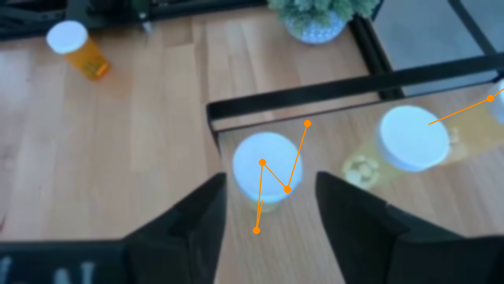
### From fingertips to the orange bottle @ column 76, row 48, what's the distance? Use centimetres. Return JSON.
{"answer_cm": 33.4}

